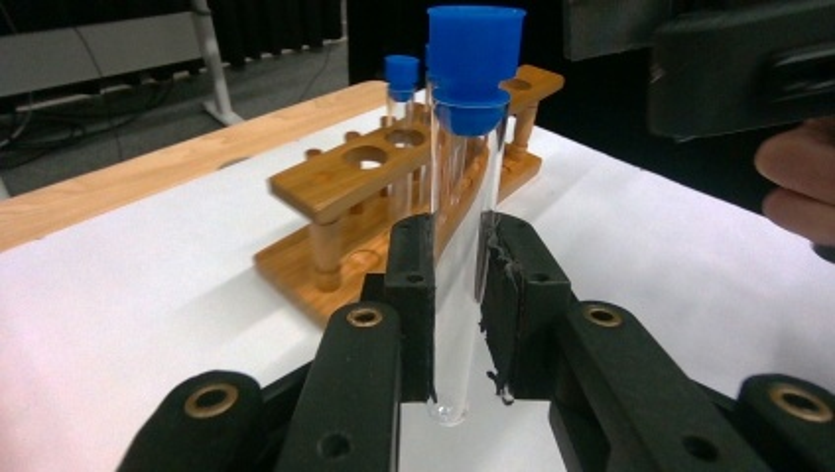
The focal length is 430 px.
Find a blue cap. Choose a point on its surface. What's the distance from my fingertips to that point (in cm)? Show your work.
Where the fingertips would meet: pixel (454, 265), depth ≈ 11.4 cm
Blue cap: pixel (400, 63), depth ≈ 20.9 cm
Ahead = object depth - fingertip depth = 20.9 - 11.4 = 9.5 cm
Right of the fingertips ≈ -1.8 cm
Down from the fingertips ≈ -9.2 cm
Straight-line distance = sqrt(ahead^2 + right^2 + down^2) = sqrt(9.5^2 + (-1.8)^2 + (-9.2)^2) = 13.3 cm
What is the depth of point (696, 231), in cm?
33.1
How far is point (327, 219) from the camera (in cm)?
18.9
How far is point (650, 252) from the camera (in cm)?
30.7
